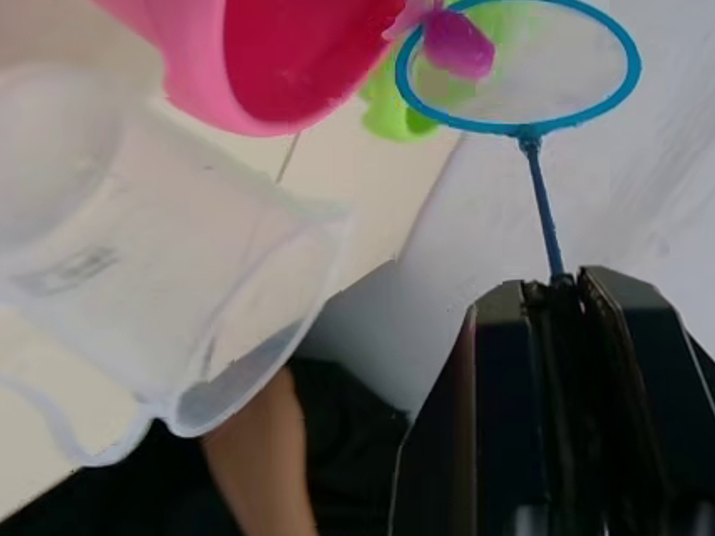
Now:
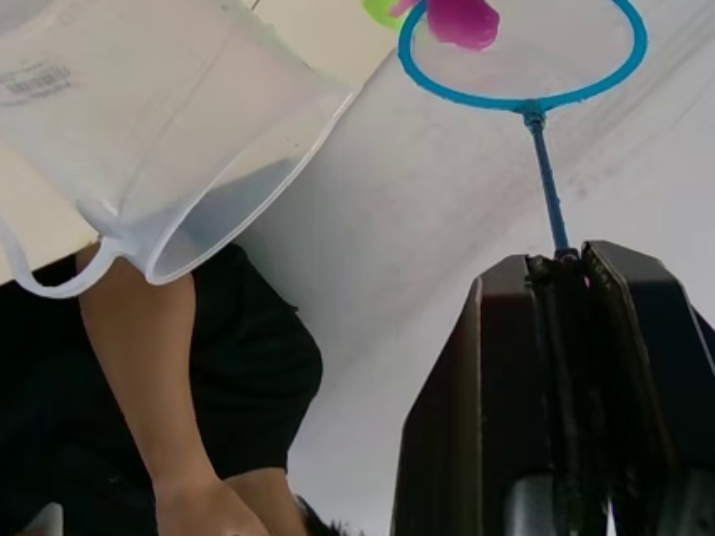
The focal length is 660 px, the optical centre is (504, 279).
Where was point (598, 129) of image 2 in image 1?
[669, 180]
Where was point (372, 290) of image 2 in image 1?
hidden
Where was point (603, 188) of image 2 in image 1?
[687, 238]
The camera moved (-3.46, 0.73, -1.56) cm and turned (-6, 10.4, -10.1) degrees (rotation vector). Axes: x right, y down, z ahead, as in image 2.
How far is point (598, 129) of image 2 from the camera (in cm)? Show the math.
Match in image 1: (669, 180)
Lens distortion: small
Corrected for the turn = (669, 180) rotated by (6, -10.4, 10.1) degrees = (569, 132)
Parallax in x = 569 - 598 = -29 px
Pixels from centre = 569 - 504 = 65 px
Depth = (focal length * move right - pixels from centre * move ahead) / parallax = (660 * (-3.46) - 65 * (-1.56)) / (-29) = (-2283.6 - (-101.4)) / (-29) = -2182.2 / (-29) = 75.2 cm
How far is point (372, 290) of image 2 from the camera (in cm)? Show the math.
Match in image 1: hidden, so can't triangulate
Estimated depth ≈ 91.1 cm
